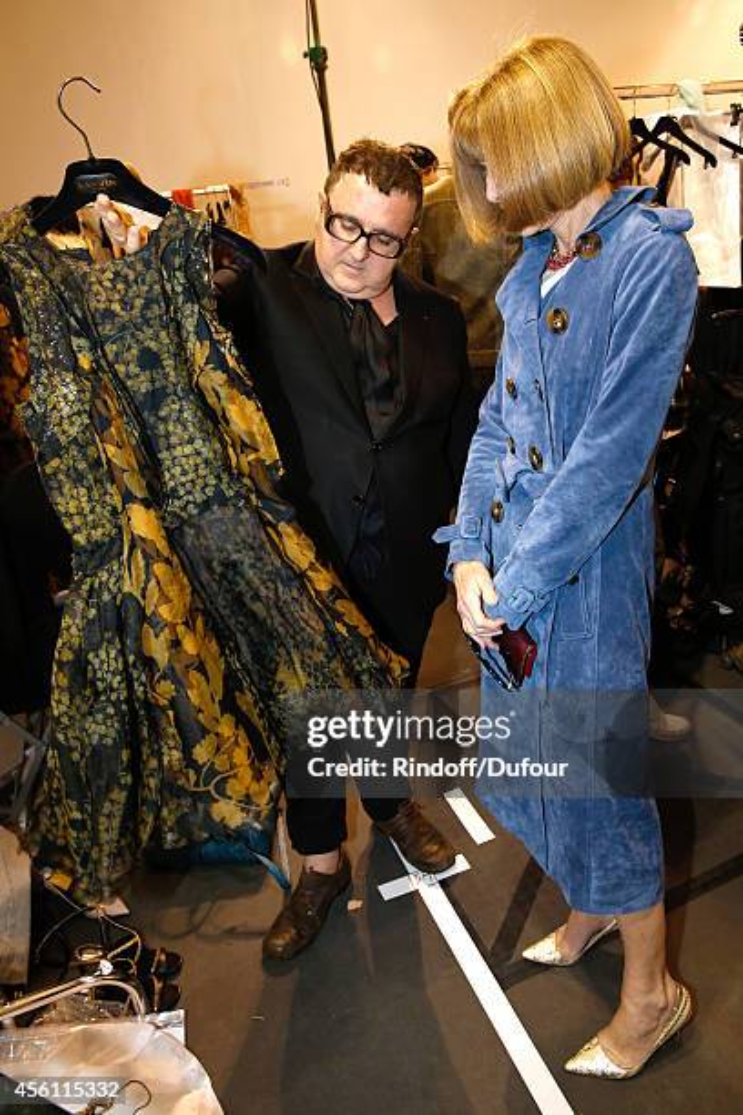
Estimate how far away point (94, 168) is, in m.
1.17
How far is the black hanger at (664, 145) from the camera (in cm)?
193.2
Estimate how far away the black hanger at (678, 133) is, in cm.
190.2
